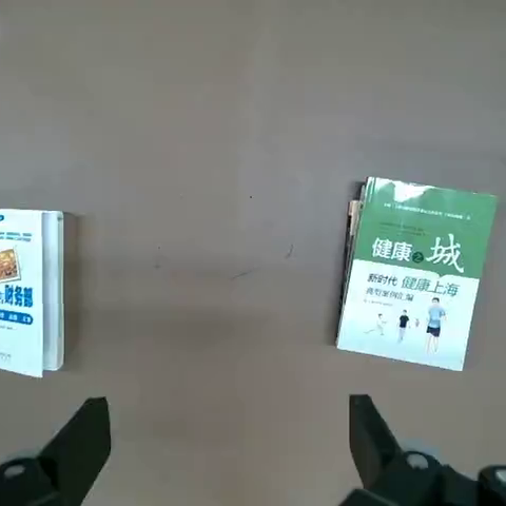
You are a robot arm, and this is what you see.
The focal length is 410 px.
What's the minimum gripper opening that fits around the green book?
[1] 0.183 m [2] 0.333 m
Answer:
[1]
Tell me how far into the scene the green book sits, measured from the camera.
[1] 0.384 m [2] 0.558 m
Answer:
[2]
